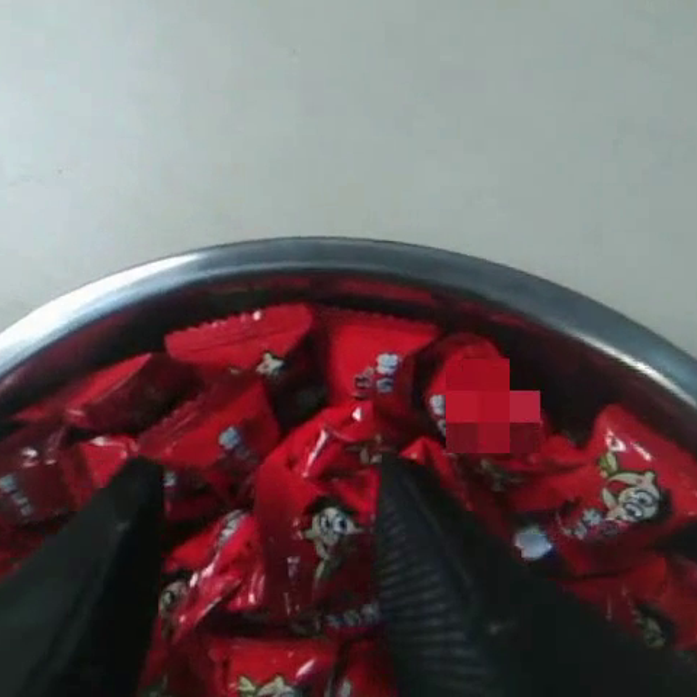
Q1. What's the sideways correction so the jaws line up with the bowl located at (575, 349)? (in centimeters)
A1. It's 6 cm right.

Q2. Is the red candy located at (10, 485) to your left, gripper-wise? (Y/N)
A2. Y

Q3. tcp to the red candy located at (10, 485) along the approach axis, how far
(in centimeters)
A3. 4 cm forward.

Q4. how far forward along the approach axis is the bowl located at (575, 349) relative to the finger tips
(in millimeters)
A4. 24 mm in the pointing direction.

